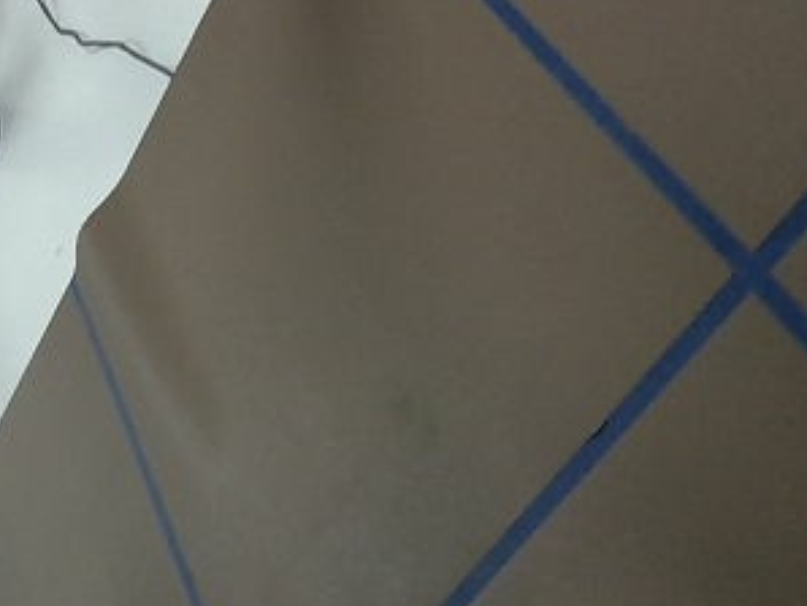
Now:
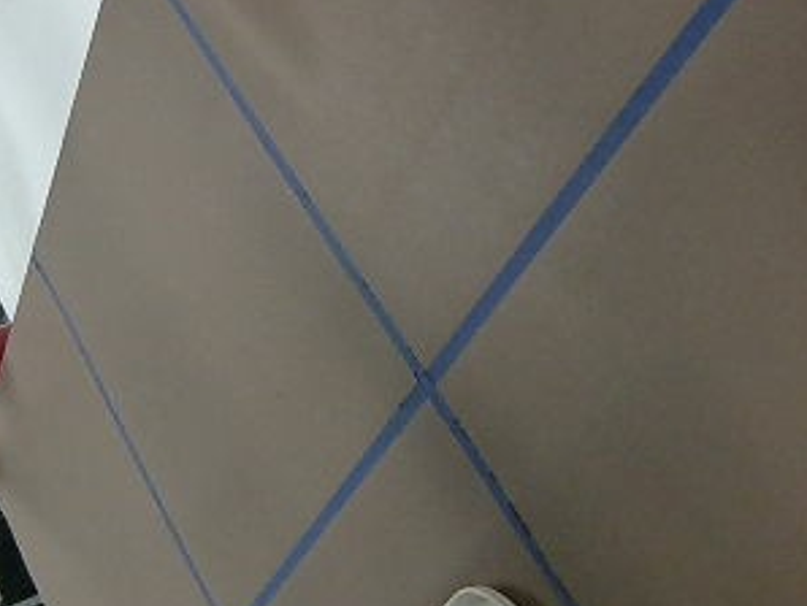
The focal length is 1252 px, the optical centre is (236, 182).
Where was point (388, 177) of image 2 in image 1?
[270, 574]
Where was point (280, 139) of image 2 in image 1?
[176, 516]
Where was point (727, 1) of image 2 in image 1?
[596, 457]
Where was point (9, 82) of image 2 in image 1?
out of view
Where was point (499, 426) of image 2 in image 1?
out of view
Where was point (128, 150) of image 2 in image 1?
[31, 500]
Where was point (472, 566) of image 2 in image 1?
out of view
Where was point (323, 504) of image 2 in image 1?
out of view
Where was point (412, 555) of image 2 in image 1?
out of view
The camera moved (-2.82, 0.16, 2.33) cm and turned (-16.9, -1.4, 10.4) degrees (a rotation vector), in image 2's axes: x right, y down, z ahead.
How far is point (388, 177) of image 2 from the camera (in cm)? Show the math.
Same point in image 1: (270, 574)
Lens distortion: small
Corrected for the turn = (270, 574) rotated by (16.9, 1.4, -10.4) degrees = (333, 180)
Disparity in x = 333 - 388 = -55 px
Pixels from centre = 333 - 236 = 97 px
Depth = (focal length * move right - pixels from centre * move ahead) / disparity = (1252 * (-2.82) - 97 * 2.33) / (-55) = (-3530.64 - 226.01) / (-55) = -3756.65 / (-55) = 68.3 cm
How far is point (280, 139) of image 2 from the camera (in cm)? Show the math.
Same point in image 1: (176, 516)
Lens distortion: small
Corrected for the turn = (176, 516) rotated by (16.9, 1.4, -10.4) degrees = (234, 143)
Disparity in x = 234 - 280 = -46 px
Pixels from centre = 234 - 236 = -2 px
Depth = (focal length * move right - pixels from centre * move ahead) / disparity = (1252 * (-2.82) - (-2) * 2.33) / (-46) = (-3530.64 - (-4.66)) / (-46) = -3525.98 / (-46) = 76.7 cm
